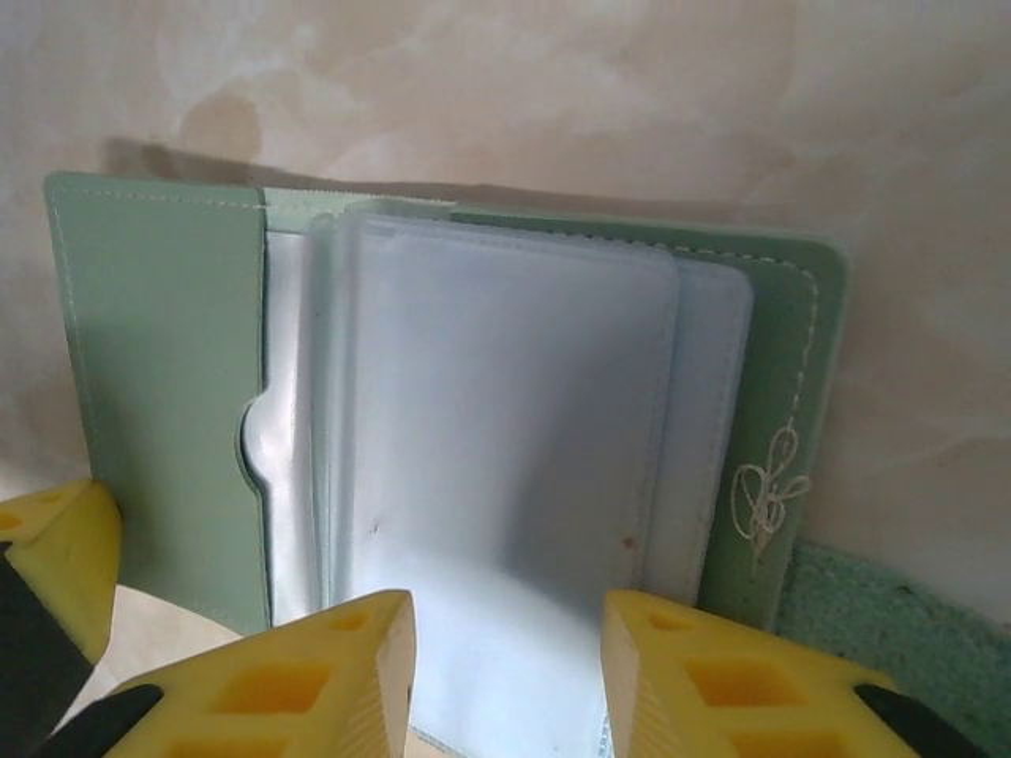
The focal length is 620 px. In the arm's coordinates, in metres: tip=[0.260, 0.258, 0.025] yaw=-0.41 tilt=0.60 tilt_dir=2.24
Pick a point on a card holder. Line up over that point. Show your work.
Card holder: pixel (157, 363)
Going straight down, the gripper lands at: (545, 586)
Offset right in the image ≈ -0.093 m
Offset up in the image ≈ 0.033 m
Image right, in the arm's axes = (cos(yaw), sin(yaw)) = (cos(-0.41), sin(-0.41)) = (0.917, -0.399)
Image up, in the arm's axes = (-sin(yaw), cos(yaw)) = (0.399, 0.917)
Move = offset right × image right + offset up × image up = -0.093 × (0.917, -0.399) + 0.033 × (0.399, 0.917) = (-0.072, 0.067) m
Goal = tip + move = (0.260, 0.258) + (-0.072, 0.067) = (0.188, 0.325) m
Length of the move = √((-0.072)² + 0.067²) = 0.098 m
Already lined up (within 0.02 m)? 0.098 ≥ 0.02, so no
